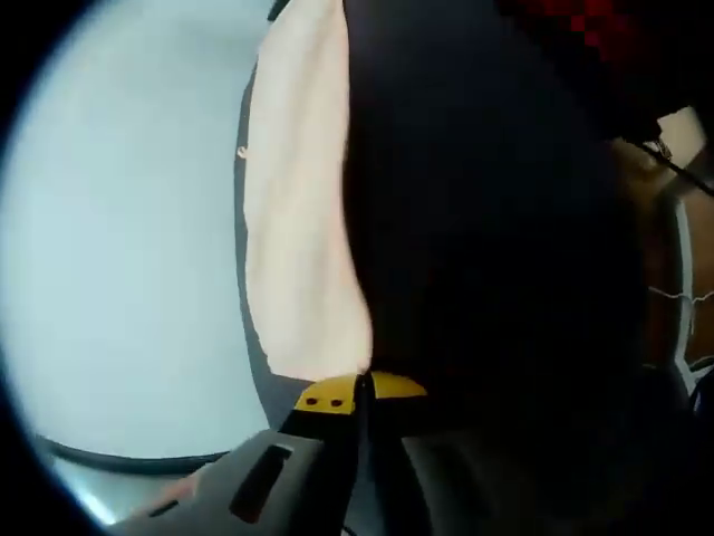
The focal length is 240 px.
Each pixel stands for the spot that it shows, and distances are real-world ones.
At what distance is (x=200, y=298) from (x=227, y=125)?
58.6cm

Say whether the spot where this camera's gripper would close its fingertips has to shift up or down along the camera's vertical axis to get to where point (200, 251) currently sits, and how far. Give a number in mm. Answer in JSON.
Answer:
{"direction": "up", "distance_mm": 97}

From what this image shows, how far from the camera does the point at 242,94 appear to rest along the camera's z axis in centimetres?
64.3

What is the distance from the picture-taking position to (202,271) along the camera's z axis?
54.5 cm

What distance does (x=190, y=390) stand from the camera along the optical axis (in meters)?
0.46

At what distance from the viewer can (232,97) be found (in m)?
0.62

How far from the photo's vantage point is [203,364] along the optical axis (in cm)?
50.2

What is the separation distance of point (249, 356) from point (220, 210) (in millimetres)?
433

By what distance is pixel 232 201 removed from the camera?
24.31 inches

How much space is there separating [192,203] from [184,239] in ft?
0.36

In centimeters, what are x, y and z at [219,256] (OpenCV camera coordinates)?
(-40.8, -3.4, 58.0)

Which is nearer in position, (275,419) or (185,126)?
(275,419)

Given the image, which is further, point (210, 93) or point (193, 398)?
point (210, 93)

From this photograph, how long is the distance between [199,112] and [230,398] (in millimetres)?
942

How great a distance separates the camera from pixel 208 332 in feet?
1.74

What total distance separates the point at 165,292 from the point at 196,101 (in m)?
0.68

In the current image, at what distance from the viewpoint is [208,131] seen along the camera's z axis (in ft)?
1.86

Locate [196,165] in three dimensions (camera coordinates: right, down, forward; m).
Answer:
(-0.517, -0.319, 0.548)

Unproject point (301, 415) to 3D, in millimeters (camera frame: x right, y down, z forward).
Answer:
(-23, 56, 75)

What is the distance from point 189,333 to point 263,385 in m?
0.26

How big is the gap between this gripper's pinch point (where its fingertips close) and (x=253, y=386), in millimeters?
628

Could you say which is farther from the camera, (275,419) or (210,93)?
(210,93)

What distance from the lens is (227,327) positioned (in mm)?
566

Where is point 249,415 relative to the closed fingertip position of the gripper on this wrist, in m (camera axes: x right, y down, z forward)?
(-0.337, 0.389, 0.419)
